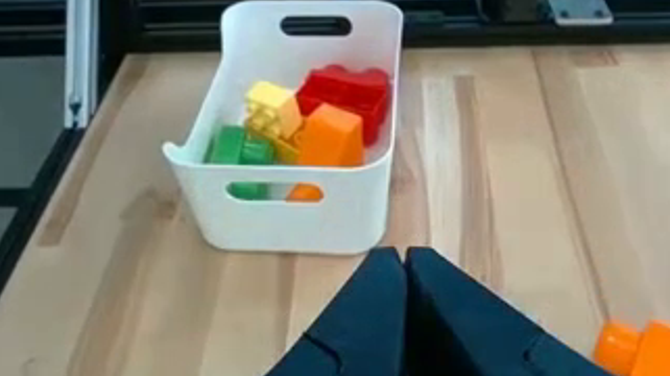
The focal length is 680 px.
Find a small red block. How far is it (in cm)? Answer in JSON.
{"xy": [355, 90], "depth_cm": 50.6}
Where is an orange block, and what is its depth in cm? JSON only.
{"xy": [666, 360], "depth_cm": 33.6}
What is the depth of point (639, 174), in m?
0.48
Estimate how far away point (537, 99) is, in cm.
55.1
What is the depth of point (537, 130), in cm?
52.2
